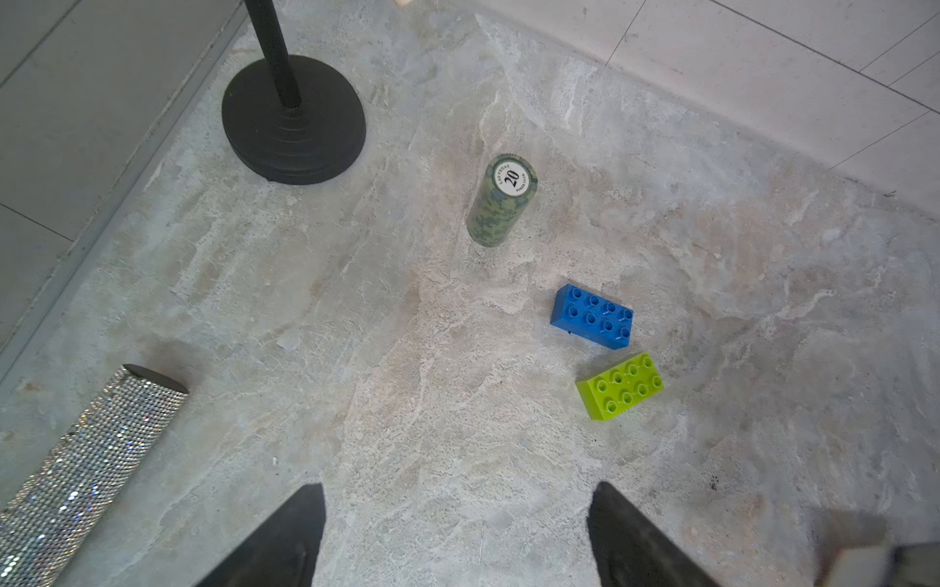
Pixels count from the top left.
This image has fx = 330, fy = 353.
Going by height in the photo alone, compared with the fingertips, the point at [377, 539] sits lower.
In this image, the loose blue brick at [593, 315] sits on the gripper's right.
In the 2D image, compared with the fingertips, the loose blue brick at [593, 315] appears higher.
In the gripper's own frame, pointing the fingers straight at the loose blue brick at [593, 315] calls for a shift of 4.4 in right and 1.5 in down.
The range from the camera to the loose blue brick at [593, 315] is 10.5 in.
